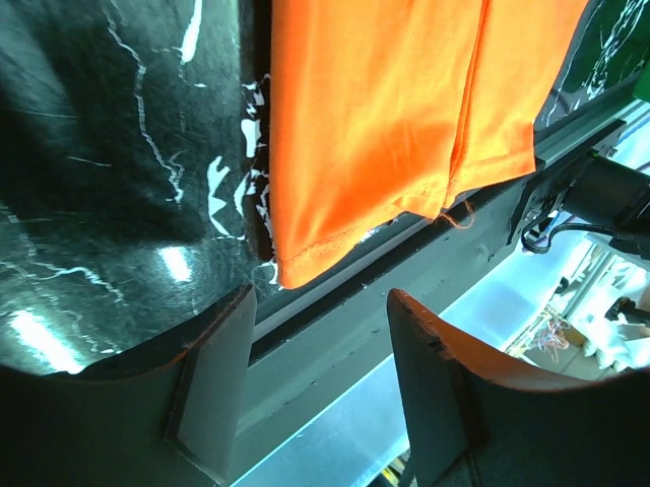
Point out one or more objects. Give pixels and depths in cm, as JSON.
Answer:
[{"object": "orange hem", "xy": [396, 101], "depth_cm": 16.3}, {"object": "arm bases", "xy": [606, 203], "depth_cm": 37.3}]

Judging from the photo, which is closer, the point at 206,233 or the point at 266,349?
the point at 206,233

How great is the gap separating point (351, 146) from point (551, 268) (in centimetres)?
64.1

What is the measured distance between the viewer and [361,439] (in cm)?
45.7

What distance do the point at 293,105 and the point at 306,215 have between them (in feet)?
0.152

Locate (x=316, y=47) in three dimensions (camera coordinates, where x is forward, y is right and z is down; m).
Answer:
(0.125, -0.003, -0.064)

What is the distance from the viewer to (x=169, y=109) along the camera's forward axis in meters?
0.115

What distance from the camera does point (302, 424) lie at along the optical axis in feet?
1.009

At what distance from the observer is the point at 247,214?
157 millimetres

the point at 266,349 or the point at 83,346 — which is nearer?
the point at 83,346

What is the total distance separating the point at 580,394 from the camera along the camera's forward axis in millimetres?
42

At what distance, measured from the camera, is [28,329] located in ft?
0.405

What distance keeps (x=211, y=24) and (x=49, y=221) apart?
72 mm

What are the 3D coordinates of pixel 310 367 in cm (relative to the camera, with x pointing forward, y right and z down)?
(26.4, -1.1, 8.1)

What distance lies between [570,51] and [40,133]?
0.311 metres

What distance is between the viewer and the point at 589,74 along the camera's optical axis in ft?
1.025

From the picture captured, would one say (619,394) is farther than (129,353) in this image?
No

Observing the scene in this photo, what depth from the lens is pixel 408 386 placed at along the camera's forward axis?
4.61 inches
